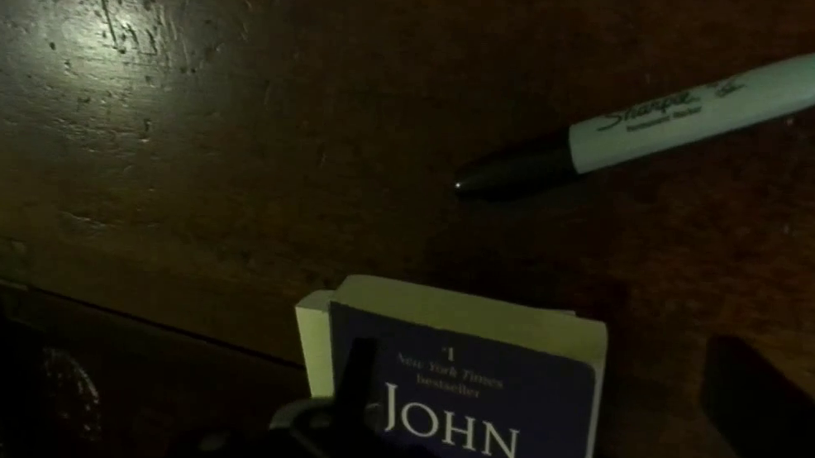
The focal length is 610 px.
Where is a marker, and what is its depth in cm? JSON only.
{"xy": [793, 84], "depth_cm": 18.6}
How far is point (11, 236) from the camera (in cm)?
42.9
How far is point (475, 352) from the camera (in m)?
0.21
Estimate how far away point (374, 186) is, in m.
0.28
